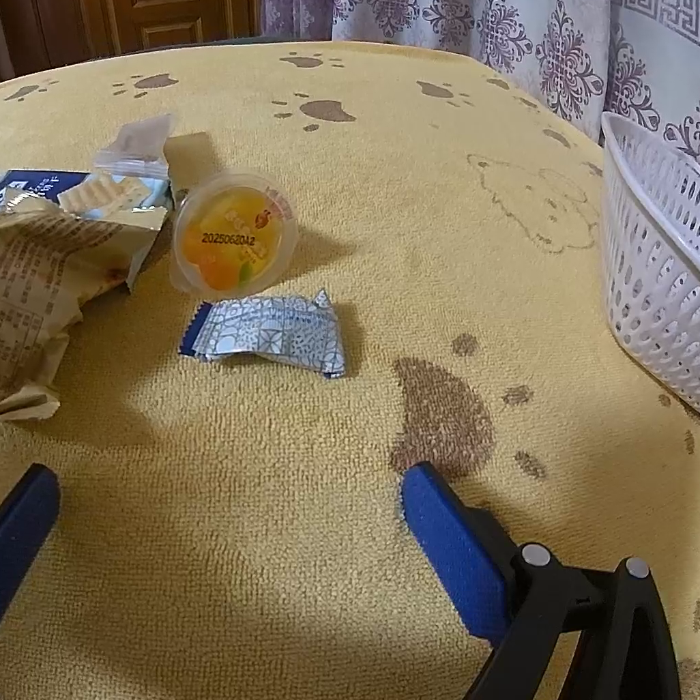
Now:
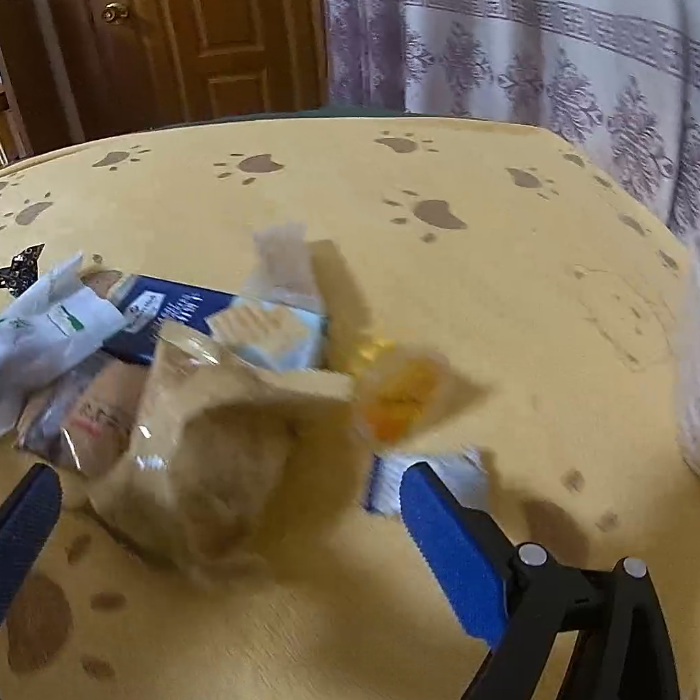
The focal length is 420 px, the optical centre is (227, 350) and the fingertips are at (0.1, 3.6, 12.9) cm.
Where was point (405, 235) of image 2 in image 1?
[286, 125]
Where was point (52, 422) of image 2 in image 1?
out of view
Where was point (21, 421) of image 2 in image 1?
out of view
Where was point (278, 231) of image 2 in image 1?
[148, 121]
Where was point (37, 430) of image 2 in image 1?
out of view
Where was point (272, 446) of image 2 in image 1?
[72, 278]
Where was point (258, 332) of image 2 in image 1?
[102, 199]
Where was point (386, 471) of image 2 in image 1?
[213, 315]
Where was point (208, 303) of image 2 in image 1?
[64, 183]
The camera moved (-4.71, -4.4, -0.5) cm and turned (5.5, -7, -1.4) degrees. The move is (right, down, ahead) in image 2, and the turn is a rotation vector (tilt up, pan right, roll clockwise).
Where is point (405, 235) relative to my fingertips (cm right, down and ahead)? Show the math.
Same point in image 1: (286, 125)
Lens distortion: too large to triangulate
Depth ≈ 25.4 cm
Right of the camera ≈ 11.8 cm
Down from the camera ≈ -7.7 cm
From the fingertips = (right, down, depth) − fingertips = (11.8, -7.7, 25.4) − (0.1, 3.6, 12.9) = (11.7, -11.3, 12.5) cm
Is that point where the fingertips would close? no
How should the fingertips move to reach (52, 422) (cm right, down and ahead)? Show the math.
Same point in image 1: out of view, so can't triangulate
Depth ≈ 17.3 cm
Right of the camera ≈ -7.7 cm
Down from the camera ≈ 3.2 cm
From the fingertips = (right, down, depth) − fingertips = (-7.7, 3.2, 17.3) − (0.1, 3.6, 12.9) = (-7.8, -0.4, 4.4) cm
Is that point where the fingertips would close? no
